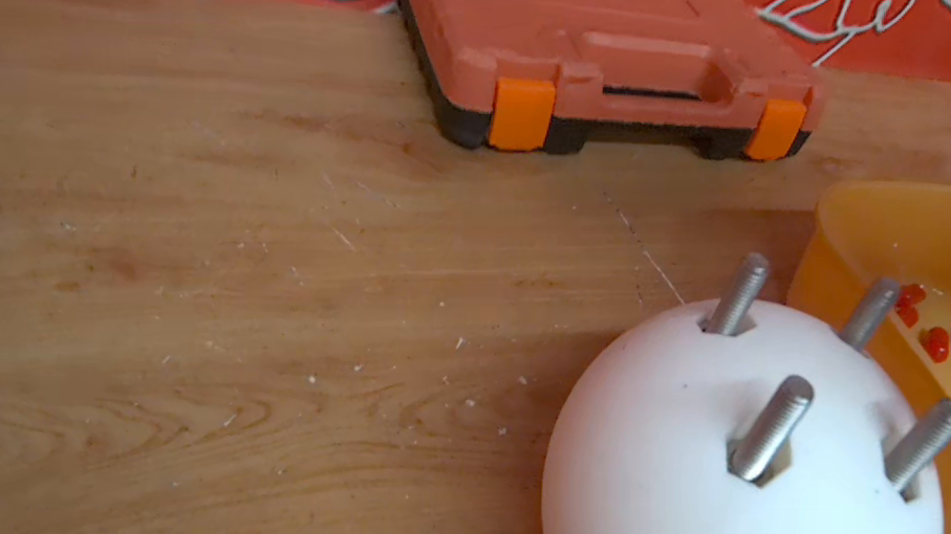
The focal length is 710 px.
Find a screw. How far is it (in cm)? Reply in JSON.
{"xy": [791, 401], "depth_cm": 15.3}
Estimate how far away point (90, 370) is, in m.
0.257
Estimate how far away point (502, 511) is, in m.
0.264
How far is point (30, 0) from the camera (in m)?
0.402
